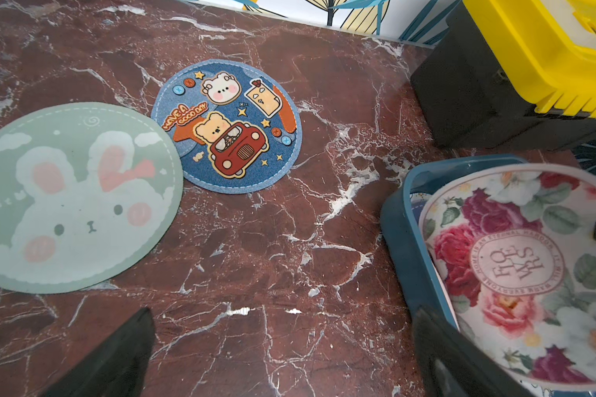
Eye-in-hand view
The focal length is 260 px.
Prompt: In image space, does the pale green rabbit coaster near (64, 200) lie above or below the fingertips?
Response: Above

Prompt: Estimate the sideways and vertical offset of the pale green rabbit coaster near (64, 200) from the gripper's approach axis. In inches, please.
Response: Left: 7.9 inches and down: 1.8 inches

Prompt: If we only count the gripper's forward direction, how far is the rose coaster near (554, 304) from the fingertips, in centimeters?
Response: ~8.0 centimeters

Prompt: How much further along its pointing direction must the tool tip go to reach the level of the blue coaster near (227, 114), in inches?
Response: ~10.2 inches

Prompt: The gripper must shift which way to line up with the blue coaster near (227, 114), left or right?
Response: Left

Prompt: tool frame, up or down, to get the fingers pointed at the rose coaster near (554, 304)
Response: Down

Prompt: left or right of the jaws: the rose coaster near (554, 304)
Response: Right

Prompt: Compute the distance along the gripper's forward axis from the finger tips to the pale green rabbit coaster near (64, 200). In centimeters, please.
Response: ~13.8 centimeters

